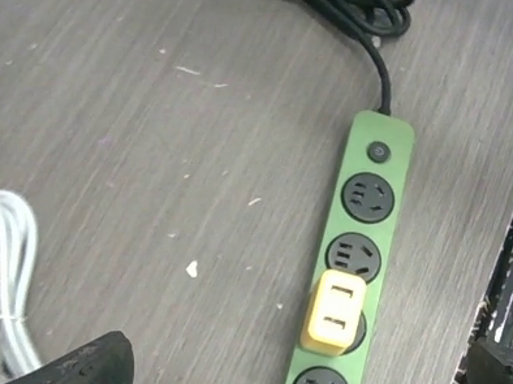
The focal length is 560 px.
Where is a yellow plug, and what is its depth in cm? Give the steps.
Position in the image: (328, 335)
Opposite edges: (308, 306), (358, 320)
Span in pixels = sqrt((358 - 308)^2 + (320 - 306)^2) = 52 px
True span ≈ 2.8 cm
Distance from the camera = focal length * true span / span in pixels = 560 * 2.8 / 52 = 30.2 cm
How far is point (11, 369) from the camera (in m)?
0.330
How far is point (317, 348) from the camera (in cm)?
31.9
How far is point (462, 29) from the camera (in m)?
0.459
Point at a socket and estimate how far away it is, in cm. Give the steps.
Position in the image: (350, 250)
Opposite edges: (329, 244), (380, 264)
Span in pixels = sqrt((380 - 329)^2 + (264 - 244)^2) = 55 px
True span ≈ 3.5 cm
Distance from the camera = focal length * true span / span in pixels = 560 * 3.5 / 55 = 35.6 cm
